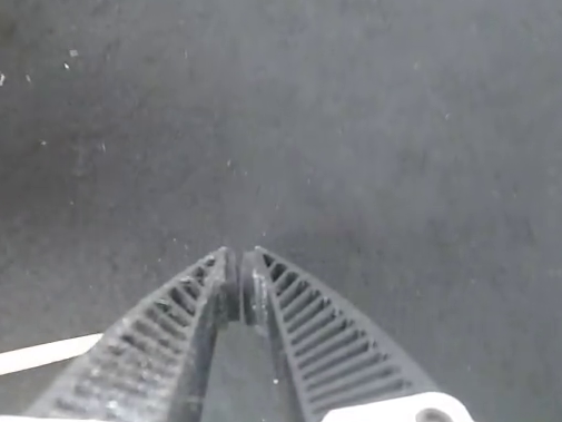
How far is the spot at pixel 286,127 from where the picture was taken? I need it in centimetres. Just the number.
Answer: 17.5
How far is the spot at pixel 91,74 from where the picture was taken? I need it in centimetres. Just the number.
Answer: 17.4
How far is the spot at pixel 400,180 from where the picture was taken? I need it in centimetres. Just the number.
Answer: 17.3
How far is the spot at pixel 69,124 from where the picture was taken? I need it in centimetres. Just the number.
Answer: 16.9
How far is the spot at pixel 134,223 from where the picture was taken? I need it in centimetres. Just the number.
Answer: 16.1
How far is the spot at pixel 393,326 from where the picture was taken? I need it in centimetres. Just the number.
Answer: 15.9
